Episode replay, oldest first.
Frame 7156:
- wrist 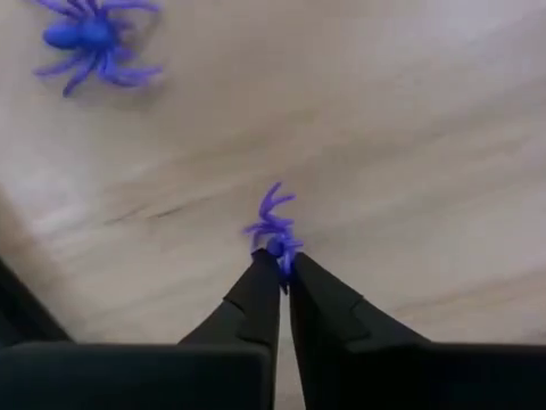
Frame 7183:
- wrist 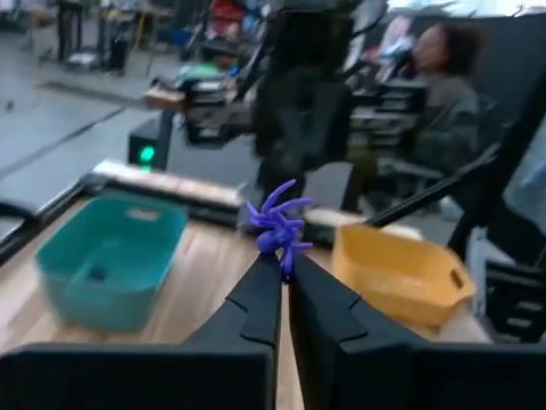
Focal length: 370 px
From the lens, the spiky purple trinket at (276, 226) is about 112mm away.
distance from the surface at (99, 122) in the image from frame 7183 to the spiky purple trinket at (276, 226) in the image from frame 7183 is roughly 4140mm
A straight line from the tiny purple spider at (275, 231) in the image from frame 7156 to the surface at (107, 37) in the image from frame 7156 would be 67mm long.
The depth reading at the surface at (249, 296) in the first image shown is 75mm.
